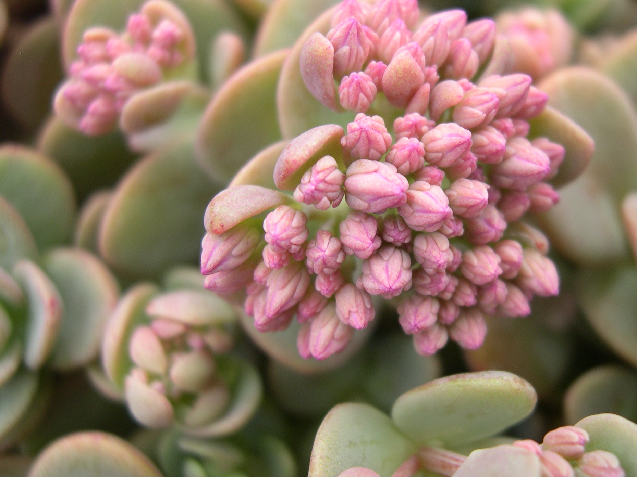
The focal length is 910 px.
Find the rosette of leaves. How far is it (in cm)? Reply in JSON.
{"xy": [179, 361], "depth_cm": 9.0}
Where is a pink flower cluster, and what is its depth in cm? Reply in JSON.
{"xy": [404, 193], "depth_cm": 7.4}
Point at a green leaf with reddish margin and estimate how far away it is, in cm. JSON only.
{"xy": [604, 171], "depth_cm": 9.8}
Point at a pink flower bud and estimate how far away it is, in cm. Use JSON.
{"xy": [374, 186], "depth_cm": 7.3}
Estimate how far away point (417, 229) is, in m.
0.076
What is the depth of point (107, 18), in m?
0.100
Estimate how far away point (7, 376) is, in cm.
9.0
